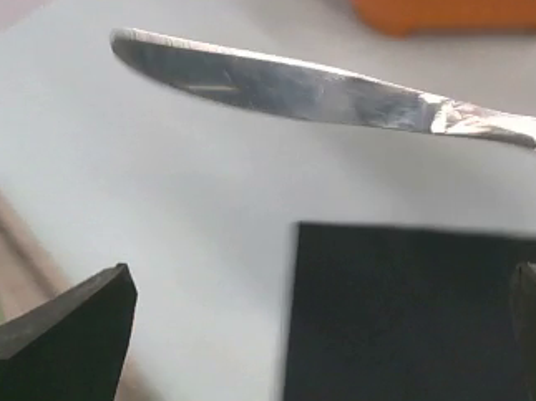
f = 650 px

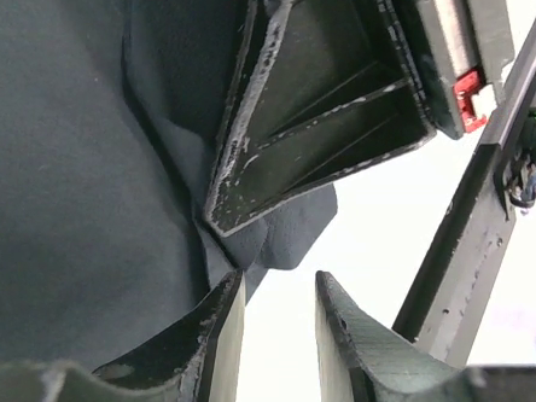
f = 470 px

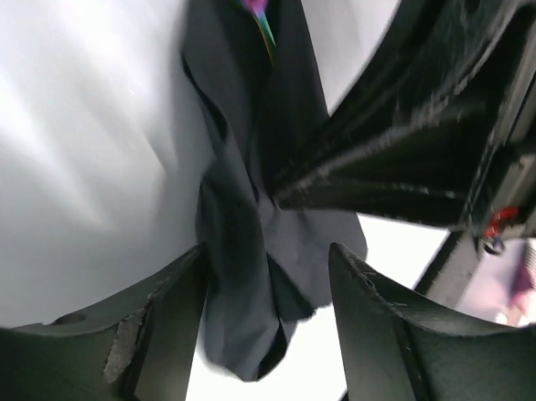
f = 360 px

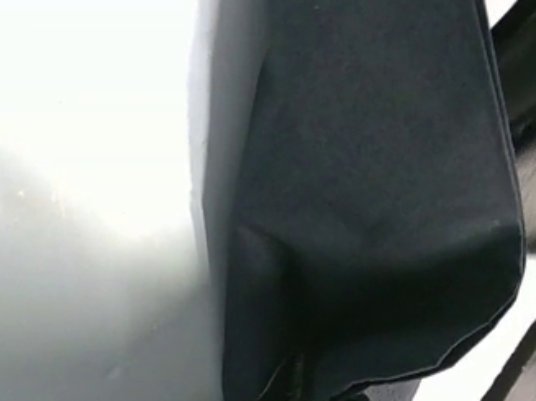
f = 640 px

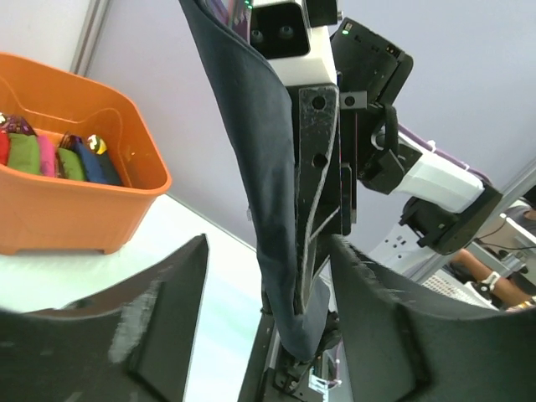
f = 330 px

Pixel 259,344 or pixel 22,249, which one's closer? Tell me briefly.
Pixel 22,249 is the nearer one.
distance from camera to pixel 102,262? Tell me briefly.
Depth: 23 inches.
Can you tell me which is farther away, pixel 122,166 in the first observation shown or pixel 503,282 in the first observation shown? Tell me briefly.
Pixel 122,166 in the first observation shown, it's more distant.
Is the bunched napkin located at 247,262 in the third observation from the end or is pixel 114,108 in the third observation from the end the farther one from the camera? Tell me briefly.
Farther: the bunched napkin located at 247,262 in the third observation from the end
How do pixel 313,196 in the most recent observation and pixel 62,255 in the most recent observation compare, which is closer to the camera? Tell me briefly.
That's pixel 313,196 in the most recent observation.
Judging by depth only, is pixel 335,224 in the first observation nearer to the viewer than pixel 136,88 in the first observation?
Yes
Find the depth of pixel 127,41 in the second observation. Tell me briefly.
That's 6 inches.
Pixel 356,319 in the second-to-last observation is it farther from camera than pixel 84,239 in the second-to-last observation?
Yes
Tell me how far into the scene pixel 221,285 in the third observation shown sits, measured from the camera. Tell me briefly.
Estimated at 6 inches.
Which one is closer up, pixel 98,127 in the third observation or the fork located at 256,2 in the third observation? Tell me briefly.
It's pixel 98,127 in the third observation.
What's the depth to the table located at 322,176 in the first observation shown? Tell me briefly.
Roughly 21 inches.
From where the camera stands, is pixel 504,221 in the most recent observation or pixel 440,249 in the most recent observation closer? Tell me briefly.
Pixel 440,249 in the most recent observation, it seems.
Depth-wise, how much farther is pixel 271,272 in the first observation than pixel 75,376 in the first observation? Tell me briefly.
Roughly 15 inches farther from the camera.
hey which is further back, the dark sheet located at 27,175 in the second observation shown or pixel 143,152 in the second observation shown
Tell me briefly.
Pixel 143,152 in the second observation shown lies farther out.
